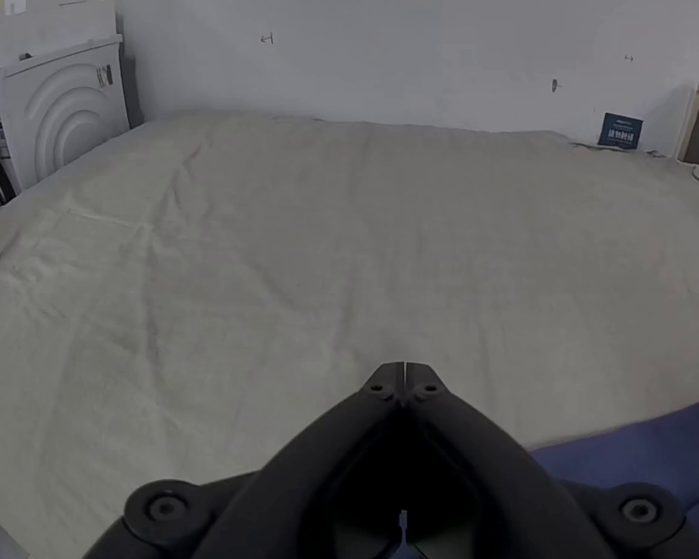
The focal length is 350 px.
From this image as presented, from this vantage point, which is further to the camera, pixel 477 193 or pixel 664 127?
pixel 664 127

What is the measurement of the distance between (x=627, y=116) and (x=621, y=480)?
48.56 inches

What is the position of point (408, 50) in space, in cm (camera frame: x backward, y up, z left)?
(-89.7, 70.5, -16.4)

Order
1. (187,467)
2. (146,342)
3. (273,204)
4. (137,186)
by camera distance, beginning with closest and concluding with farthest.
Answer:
(187,467) < (146,342) < (273,204) < (137,186)

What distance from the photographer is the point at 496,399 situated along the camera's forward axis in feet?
1.001

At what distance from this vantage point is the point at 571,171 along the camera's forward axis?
0.690 metres

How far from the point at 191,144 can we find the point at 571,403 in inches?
37.80

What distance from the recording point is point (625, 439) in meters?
0.243

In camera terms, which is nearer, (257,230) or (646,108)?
(257,230)

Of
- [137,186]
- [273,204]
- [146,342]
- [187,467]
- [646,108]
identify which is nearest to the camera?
[187,467]

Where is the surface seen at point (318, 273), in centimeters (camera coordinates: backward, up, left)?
(-44.5, 0.8, 4.0)

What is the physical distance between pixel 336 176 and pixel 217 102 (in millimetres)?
798

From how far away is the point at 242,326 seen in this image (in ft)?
1.259

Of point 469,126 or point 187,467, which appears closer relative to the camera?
point 187,467

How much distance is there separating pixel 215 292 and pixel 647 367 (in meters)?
0.532

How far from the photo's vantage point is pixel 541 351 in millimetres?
341

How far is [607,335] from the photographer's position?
1.119 ft

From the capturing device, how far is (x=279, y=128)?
3.051 feet

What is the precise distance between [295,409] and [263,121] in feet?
3.066

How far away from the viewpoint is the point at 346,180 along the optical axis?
0.646 m

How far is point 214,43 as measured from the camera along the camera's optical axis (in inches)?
38.65

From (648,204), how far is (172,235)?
938 mm

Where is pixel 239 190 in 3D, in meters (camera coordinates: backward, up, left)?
(-0.617, 0.159, 0.209)
